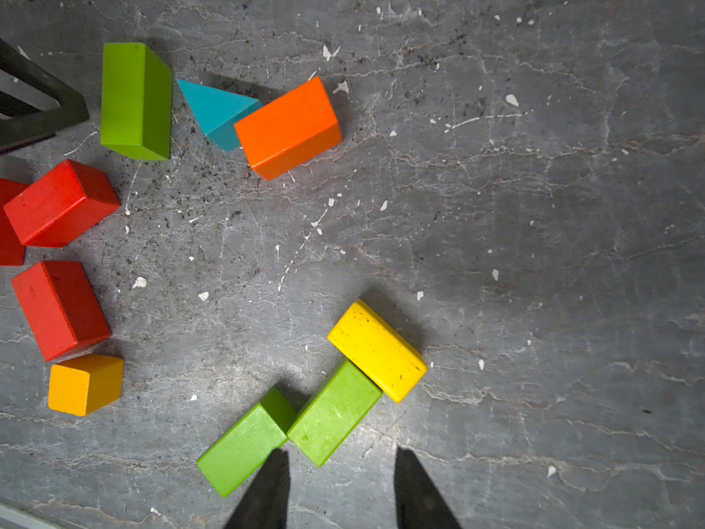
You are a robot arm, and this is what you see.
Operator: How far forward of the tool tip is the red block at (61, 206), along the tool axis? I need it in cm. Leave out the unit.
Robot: 15
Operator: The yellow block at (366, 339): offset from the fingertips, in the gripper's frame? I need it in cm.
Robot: right by 1, down by 3 and forward by 10
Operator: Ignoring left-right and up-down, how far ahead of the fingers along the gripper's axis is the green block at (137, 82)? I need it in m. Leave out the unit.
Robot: 0.17
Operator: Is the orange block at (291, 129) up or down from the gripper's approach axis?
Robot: up
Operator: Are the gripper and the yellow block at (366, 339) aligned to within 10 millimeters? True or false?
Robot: false
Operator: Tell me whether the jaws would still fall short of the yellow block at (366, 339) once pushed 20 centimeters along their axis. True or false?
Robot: false
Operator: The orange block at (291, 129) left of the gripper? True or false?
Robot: true
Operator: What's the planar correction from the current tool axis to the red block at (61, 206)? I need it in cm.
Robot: left by 19 and up by 4
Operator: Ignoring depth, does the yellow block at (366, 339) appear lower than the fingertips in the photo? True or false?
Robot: false
